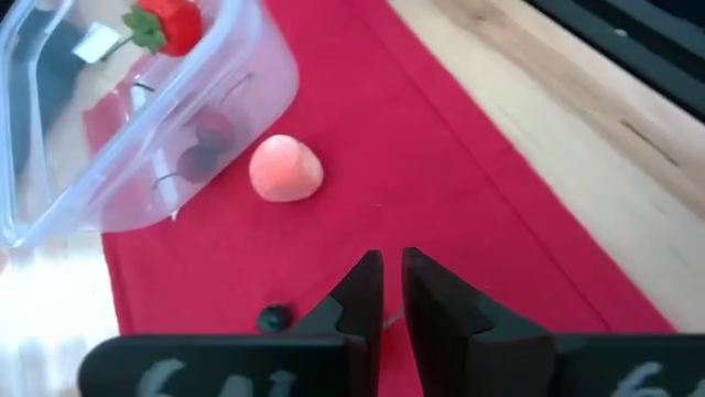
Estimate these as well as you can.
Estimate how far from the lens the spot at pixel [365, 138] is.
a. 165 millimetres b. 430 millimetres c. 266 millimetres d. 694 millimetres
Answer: a. 165 millimetres
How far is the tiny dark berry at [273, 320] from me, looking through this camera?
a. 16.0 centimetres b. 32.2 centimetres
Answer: a. 16.0 centimetres
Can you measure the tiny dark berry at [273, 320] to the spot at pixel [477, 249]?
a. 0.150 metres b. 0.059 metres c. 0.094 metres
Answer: c. 0.094 metres
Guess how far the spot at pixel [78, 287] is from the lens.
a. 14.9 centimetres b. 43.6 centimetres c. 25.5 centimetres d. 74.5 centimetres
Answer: c. 25.5 centimetres
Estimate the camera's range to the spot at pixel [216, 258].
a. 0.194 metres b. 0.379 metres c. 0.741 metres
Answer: a. 0.194 metres
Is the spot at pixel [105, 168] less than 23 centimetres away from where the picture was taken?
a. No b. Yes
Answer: b. Yes
